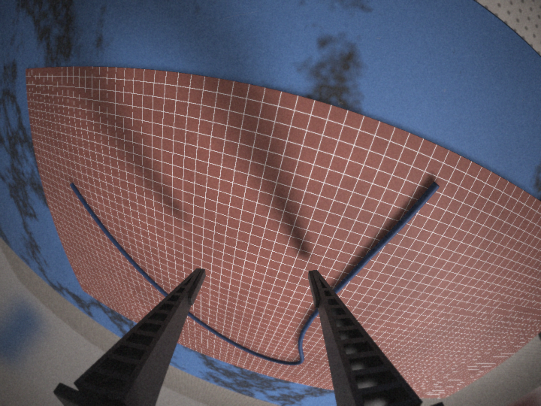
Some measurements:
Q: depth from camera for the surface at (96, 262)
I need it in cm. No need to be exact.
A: From where the picture was taken, the surface at (96, 262) is about 24 cm away.
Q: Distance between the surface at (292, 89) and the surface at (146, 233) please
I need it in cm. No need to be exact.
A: The distance separating the surface at (292, 89) and the surface at (146, 233) is roughly 16 cm.
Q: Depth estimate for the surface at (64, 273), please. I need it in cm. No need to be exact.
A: From the lens, the surface at (64, 273) is about 30 cm away.
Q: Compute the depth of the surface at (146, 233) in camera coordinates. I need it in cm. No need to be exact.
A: The range from the camera to the surface at (146, 233) is 19 cm.
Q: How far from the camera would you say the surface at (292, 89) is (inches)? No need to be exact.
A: Along the camera's viewing axis, the surface at (292, 89) is 4 in out.
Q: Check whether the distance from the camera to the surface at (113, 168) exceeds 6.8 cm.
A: yep
